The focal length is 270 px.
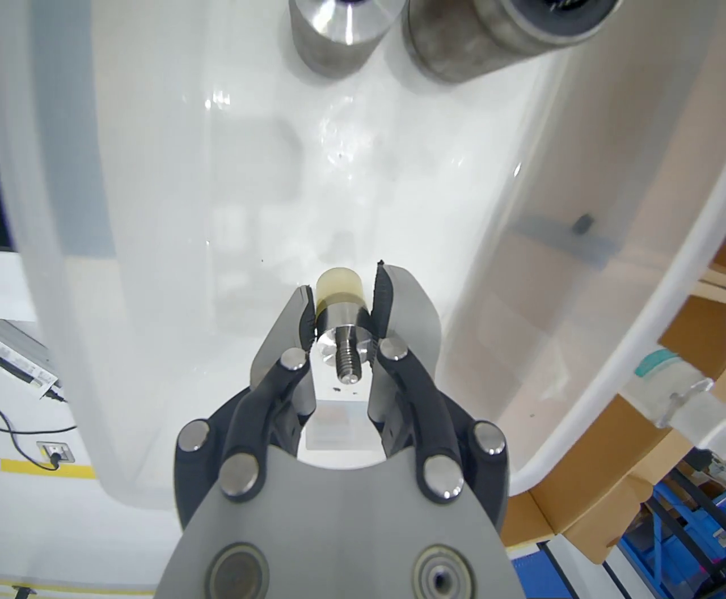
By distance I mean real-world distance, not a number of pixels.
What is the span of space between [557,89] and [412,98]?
0.08m

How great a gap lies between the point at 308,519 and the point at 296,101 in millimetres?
155

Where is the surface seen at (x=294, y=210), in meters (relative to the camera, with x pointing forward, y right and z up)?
(0.151, -0.034, 0.042)

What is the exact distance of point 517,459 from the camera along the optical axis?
0.14 meters

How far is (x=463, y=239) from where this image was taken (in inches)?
6.80

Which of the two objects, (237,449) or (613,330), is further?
(613,330)

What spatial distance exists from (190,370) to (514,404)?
20.6 centimetres

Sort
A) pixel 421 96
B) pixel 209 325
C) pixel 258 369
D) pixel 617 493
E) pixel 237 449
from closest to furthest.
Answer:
pixel 237 449 → pixel 258 369 → pixel 421 96 → pixel 209 325 → pixel 617 493

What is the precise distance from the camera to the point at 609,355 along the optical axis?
0.10 m

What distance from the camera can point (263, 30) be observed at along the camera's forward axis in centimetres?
11.2

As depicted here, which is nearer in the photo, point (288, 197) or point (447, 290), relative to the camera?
point (288, 197)

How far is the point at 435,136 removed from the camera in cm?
14.3

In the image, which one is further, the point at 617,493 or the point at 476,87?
the point at 617,493

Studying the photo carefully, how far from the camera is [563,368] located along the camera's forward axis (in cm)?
12.0

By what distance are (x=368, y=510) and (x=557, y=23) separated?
13.2 centimetres

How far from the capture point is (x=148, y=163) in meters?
0.12

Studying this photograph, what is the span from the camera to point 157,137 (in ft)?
0.39

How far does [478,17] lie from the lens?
0.250ft

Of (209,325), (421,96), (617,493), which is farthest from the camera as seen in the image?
(617,493)

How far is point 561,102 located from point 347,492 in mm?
191

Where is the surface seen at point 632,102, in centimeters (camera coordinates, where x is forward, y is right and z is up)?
(9.8, 11.3, 7.5)

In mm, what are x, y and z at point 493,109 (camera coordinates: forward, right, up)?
(140, 73, 95)

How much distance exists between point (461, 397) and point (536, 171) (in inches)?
5.95
